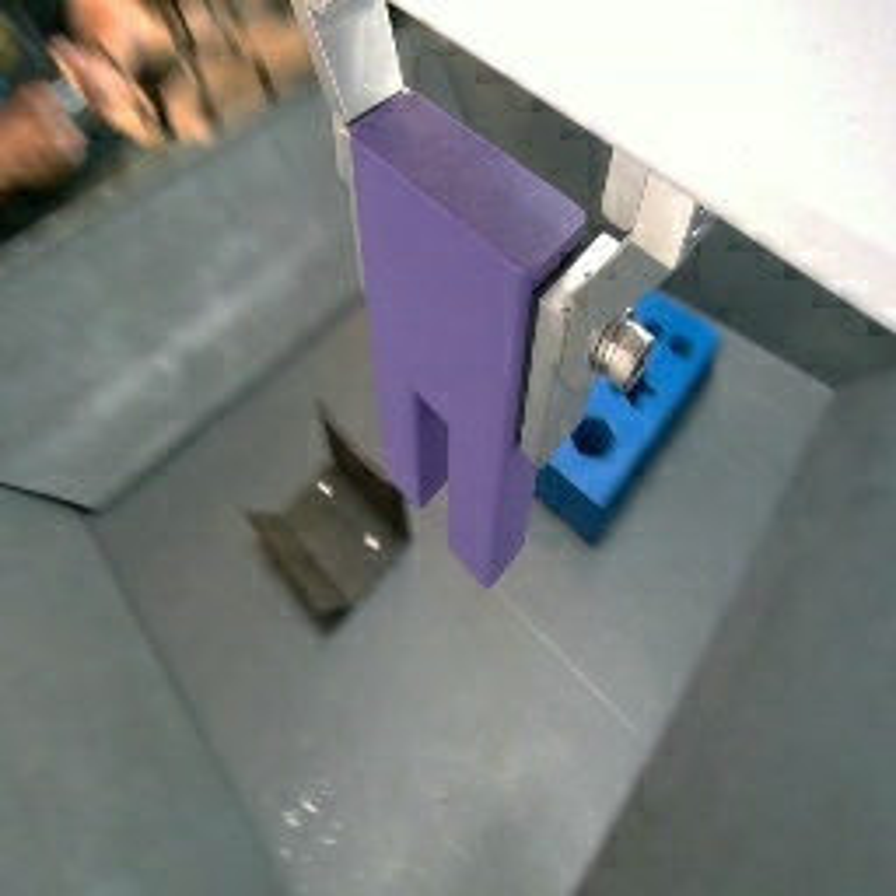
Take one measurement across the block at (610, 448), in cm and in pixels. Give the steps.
Actual size ≈ 23.3 cm
Endpoints: (568, 522), (688, 312)
Apparent size = √((688 - 568)² + (522 - 312)²) = 242 px
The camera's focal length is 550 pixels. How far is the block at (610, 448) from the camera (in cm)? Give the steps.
Distance = focal length · actual size / apparent size = 550 · 23.3 / 242 = 53.0 cm
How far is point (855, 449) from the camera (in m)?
0.50
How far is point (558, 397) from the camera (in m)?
0.12
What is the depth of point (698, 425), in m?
0.58
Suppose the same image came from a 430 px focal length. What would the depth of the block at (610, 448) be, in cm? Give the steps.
Distance = focal length · actual size / apparent size = 430 · 23.3 / 242 = 41.4 cm
